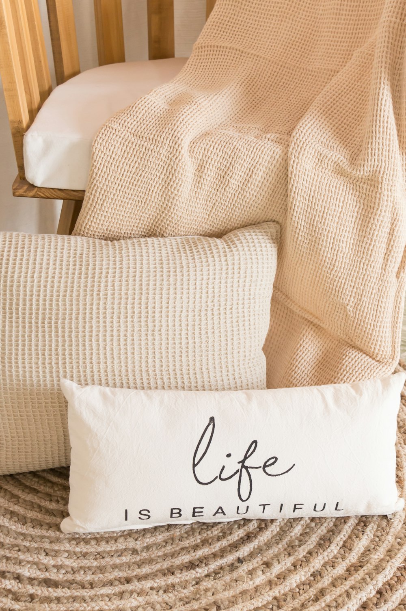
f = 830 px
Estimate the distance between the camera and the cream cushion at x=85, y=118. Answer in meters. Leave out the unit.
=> 1.43
